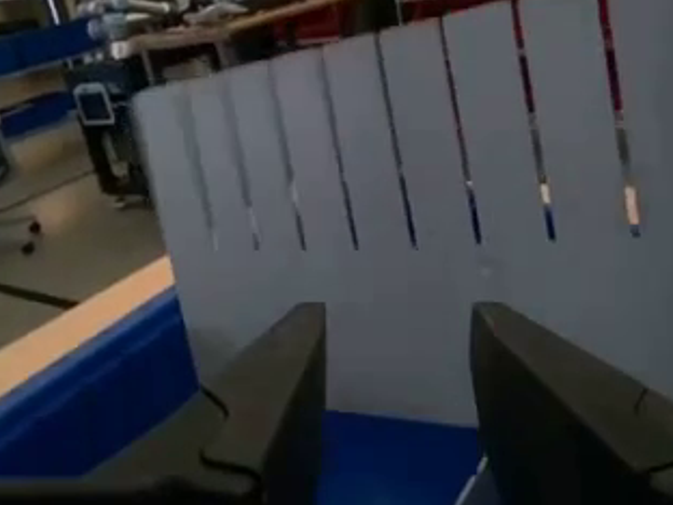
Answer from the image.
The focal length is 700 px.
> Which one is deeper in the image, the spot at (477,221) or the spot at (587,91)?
The spot at (477,221)
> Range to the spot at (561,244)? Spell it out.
Two hundred eighty-four millimetres
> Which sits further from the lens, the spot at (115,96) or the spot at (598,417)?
The spot at (115,96)
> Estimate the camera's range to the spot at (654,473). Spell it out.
Sixty millimetres
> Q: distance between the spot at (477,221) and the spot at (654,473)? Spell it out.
Two hundred forty-eight millimetres
